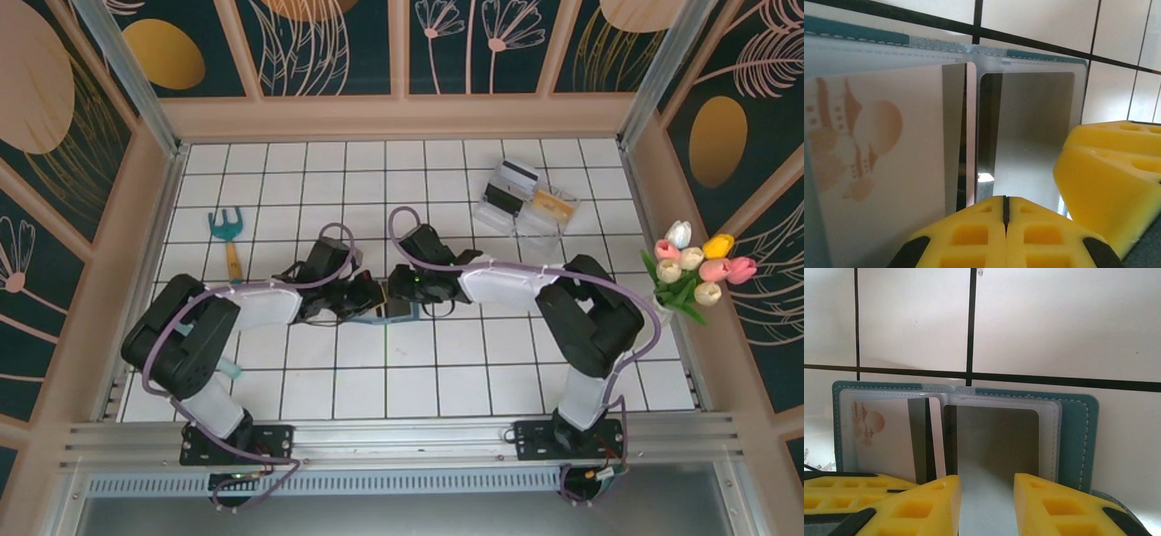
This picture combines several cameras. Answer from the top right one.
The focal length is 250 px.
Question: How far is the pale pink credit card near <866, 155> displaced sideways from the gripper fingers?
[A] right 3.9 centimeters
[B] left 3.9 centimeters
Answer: [B]

